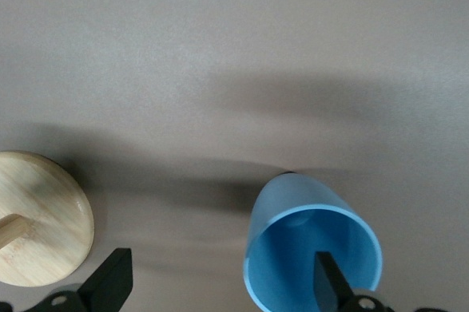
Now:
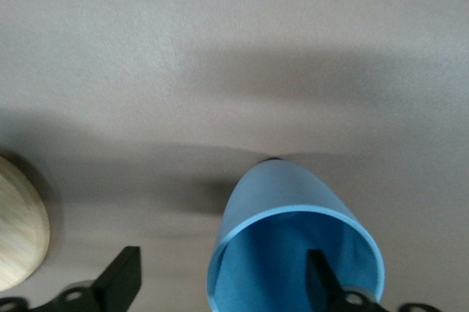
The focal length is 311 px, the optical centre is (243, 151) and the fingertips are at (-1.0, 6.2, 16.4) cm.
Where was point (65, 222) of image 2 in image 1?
[107, 224]
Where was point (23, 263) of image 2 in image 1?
[71, 259]
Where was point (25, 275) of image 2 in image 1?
[71, 270]
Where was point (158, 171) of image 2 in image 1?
[190, 180]
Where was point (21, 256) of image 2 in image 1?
[70, 252]
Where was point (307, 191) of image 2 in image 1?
[321, 196]
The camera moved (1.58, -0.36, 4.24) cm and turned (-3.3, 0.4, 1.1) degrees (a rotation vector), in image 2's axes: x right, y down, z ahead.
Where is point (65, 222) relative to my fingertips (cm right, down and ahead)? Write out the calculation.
Match in image 1: (107, 224)
Lens distortion: small
Without the rotation = (107, 224) rotated by (3.3, -0.4, -1.1) degrees = (107, 208)
Disparity in x = 107 - 65 = 42 px
Pixels from centre = 107 - 243 = -136 px
Depth = (focal length * move right - pixels from centre * move ahead) / disparity = (311 * 1.58 - (-136) * 4.24) / 42 = (491.38 - (-576.64)) / 42 = 1068.02 / 42 = 25.4 cm
Right of the camera: about -14.7 cm
Down from the camera: about 5.9 cm
From the fingertips = (right, down, depth) - fingertips = (-14.7, 5.9, 25.4) - (-1.0, 6.2, 16.4) = (-13.7, -0.3, 9.0) cm
Would closing now pinch that exact spot? no
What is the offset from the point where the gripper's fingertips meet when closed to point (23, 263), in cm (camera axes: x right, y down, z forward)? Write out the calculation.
Match in image 1: (71, 259)
Lens distortion: small
Without the rotation = (71, 259) rotated by (3.3, -0.4, -1.1) degrees = (73, 243)
Disparity in x = 73 - 23 = 50 px
Pixels from centre = 73 - 243 = -170 px
Depth = (focal length * move right - pixels from centre * move ahead) / disparity = (311 * 1.58 - (-170) * 4.24) / 50 = (491.38 - (-720.8)) / 50 = 1212.18 / 50 = 24.2 cm
Right of the camera: about -17.3 cm
Down from the camera: about 8.8 cm
From the fingertips = (right, down, depth) - fingertips = (-17.3, 8.8, 24.2) - (-1.0, 6.2, 16.4) = (-16.3, 2.6, 7.8) cm
Would closing now pinch that exact spot? no
